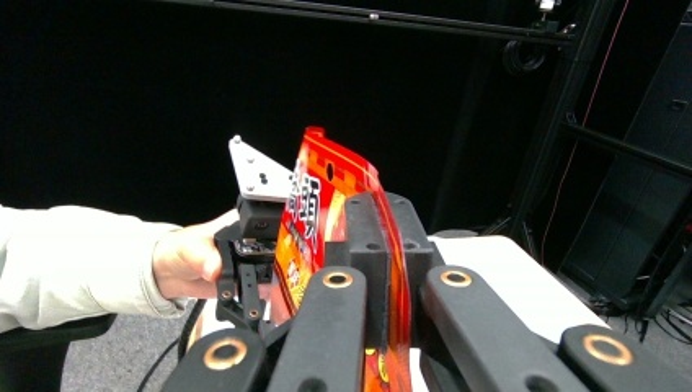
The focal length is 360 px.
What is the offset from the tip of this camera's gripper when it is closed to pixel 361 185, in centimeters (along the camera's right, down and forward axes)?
(-0.3, -1.0, 0.6)

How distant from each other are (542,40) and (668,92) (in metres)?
0.494

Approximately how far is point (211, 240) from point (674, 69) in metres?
1.661

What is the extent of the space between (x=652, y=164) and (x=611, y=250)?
0.585m

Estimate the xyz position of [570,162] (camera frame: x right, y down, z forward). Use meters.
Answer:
(0.903, -0.134, 1.416)

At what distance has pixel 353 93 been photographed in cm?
121.8

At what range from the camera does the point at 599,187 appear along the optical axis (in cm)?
144.7

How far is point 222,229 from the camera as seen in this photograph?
0.878 feet

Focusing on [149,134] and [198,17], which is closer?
[198,17]

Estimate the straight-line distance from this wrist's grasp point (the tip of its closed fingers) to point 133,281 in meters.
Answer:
0.298

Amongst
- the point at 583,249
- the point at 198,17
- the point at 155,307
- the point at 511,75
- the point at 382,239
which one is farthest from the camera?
the point at 583,249

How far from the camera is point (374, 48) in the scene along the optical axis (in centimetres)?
116.0

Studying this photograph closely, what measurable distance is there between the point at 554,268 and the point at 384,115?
110.6 centimetres

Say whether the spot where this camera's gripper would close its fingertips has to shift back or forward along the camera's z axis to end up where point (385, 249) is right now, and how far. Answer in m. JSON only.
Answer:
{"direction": "back", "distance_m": 0.033}

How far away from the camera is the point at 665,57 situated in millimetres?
1262

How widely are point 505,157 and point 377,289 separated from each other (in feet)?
5.300

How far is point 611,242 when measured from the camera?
1.475m

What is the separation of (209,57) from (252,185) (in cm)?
95.2

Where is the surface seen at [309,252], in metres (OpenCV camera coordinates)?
(-0.017, 0.027, 0.168)

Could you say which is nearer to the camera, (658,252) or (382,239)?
(382,239)

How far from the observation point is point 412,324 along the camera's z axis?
0.259 ft

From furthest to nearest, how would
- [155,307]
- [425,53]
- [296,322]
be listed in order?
1. [425,53]
2. [155,307]
3. [296,322]

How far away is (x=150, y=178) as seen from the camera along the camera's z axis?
1166 millimetres

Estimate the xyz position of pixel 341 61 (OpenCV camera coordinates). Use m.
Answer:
(-0.011, -0.438, 1.152)

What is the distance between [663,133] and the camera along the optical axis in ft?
4.252

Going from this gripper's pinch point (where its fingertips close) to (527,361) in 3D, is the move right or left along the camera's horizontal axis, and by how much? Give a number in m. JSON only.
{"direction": "right", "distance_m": 0.017}

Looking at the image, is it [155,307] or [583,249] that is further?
[583,249]
